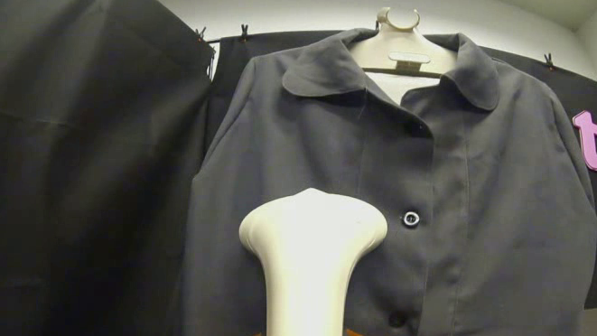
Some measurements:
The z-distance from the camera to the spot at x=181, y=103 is 110.3 centimeters.
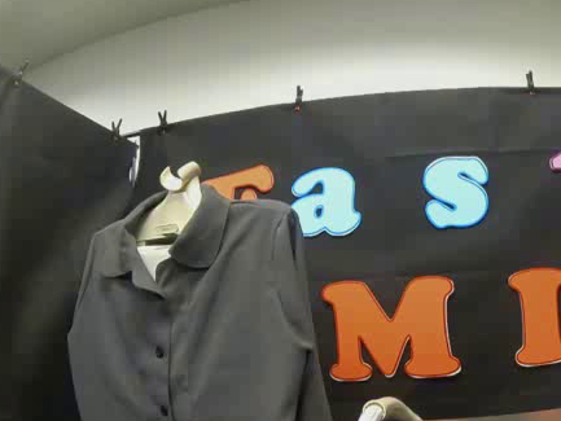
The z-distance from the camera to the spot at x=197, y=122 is 182.7 centimeters.
